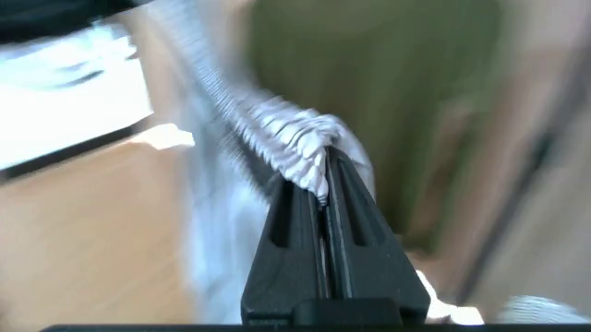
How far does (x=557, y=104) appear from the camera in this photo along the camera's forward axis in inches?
21.54

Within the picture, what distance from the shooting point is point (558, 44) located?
50.6 cm

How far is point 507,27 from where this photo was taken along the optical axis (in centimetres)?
52.5

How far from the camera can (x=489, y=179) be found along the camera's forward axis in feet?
2.304

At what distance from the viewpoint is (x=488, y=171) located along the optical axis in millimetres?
690

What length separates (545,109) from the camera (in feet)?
1.853

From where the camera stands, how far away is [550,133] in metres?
0.574
